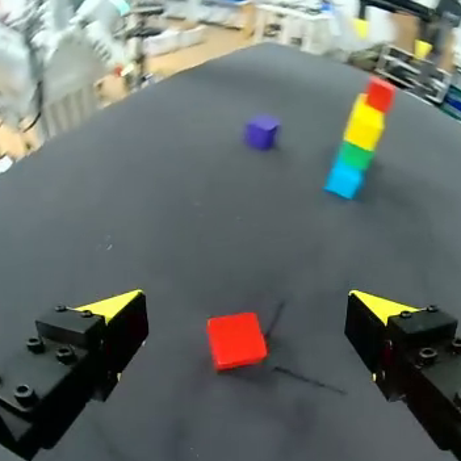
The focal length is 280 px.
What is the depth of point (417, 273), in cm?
24.4
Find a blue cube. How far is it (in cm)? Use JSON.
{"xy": [346, 180], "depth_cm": 29.1}
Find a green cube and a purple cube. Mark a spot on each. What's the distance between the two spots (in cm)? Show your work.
Green cube: at (357, 158), depth ≈ 28.3 cm
Purple cube: at (262, 131), depth ≈ 32.1 cm
Gap in the image plane ≈ 10.8 cm
Depth gap = 32.1 − 28.3 = 3.8 cm
Straight-line distance = √(gap in the image plane² + depth gap²) = √(10.8² + 3.8²) = 11.4 cm
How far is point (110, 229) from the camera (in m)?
0.219
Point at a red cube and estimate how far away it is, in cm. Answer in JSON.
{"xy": [238, 342], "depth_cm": 14.7}
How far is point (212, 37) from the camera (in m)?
3.509
